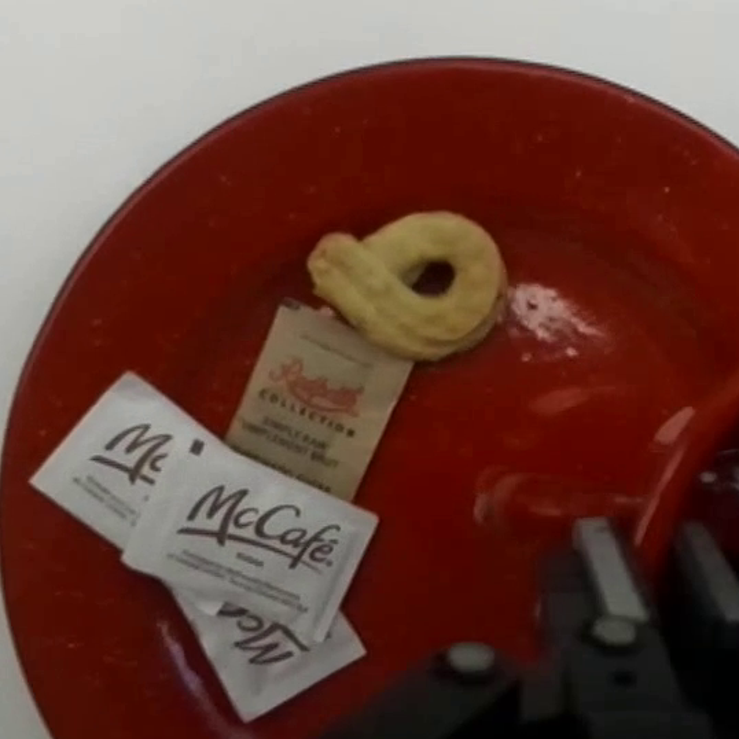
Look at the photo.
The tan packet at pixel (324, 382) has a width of four centimetres.
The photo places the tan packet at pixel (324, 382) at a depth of twenty-nine centimetres.
